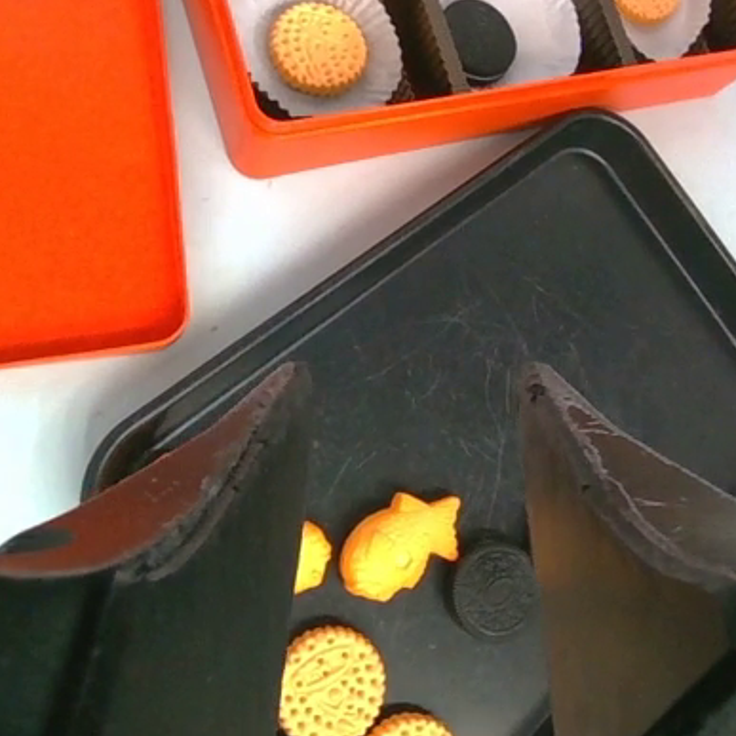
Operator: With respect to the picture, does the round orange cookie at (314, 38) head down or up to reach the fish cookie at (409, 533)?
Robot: down
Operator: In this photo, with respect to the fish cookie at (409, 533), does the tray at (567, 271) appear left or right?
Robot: right
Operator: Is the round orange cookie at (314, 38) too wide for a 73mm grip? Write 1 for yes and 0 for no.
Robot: 0
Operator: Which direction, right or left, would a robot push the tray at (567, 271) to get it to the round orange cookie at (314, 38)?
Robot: left
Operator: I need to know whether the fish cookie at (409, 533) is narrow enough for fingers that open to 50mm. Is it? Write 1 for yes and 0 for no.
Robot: 1
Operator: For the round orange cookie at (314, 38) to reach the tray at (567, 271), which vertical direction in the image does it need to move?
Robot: down
